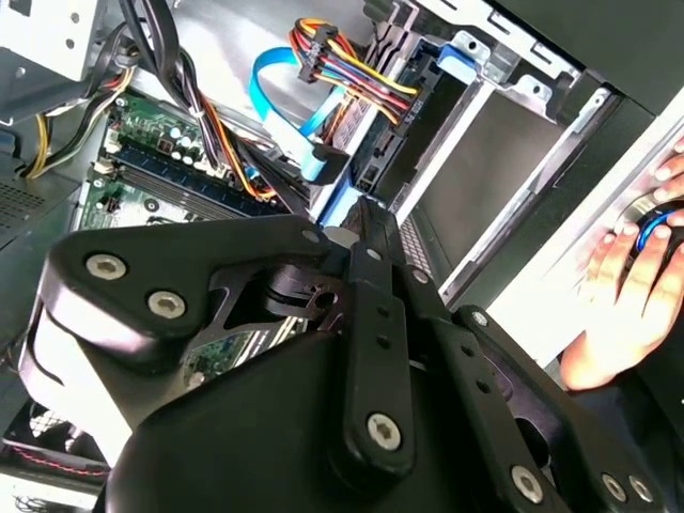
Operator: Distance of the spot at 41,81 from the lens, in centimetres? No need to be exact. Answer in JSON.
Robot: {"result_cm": 21}
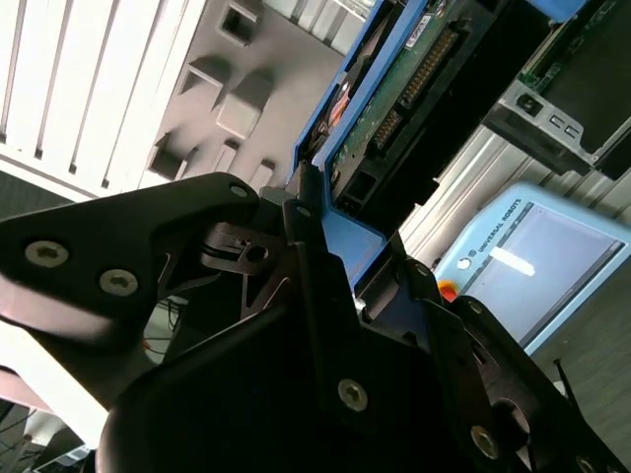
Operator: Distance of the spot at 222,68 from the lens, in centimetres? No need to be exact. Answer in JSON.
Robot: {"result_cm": 41}
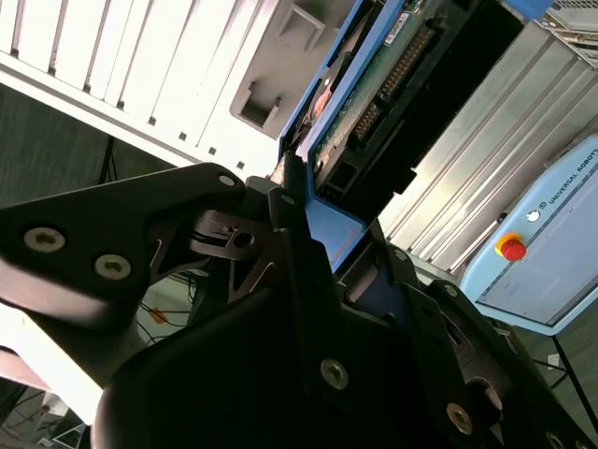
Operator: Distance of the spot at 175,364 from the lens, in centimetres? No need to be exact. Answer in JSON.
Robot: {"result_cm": 6}
